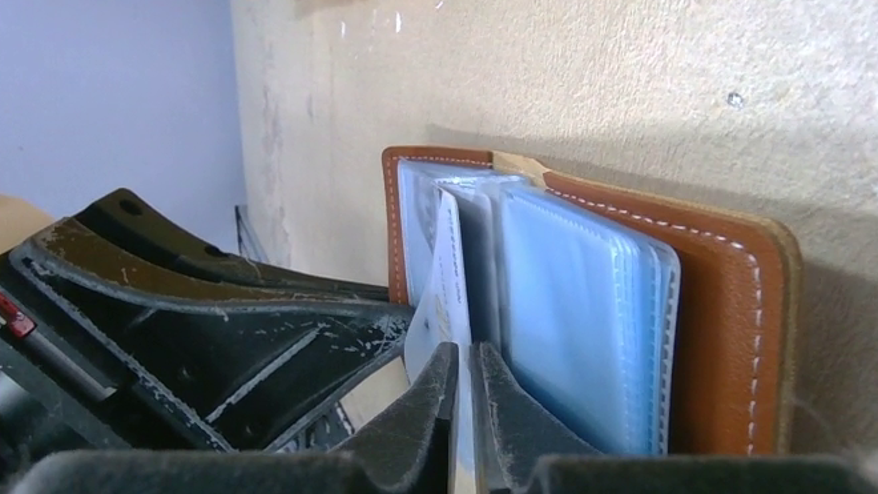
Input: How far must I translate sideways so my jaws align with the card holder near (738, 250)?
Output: 40 millimeters right
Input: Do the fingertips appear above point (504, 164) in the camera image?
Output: no
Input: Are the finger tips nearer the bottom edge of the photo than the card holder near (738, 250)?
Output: yes
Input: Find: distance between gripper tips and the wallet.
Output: 70 millimeters
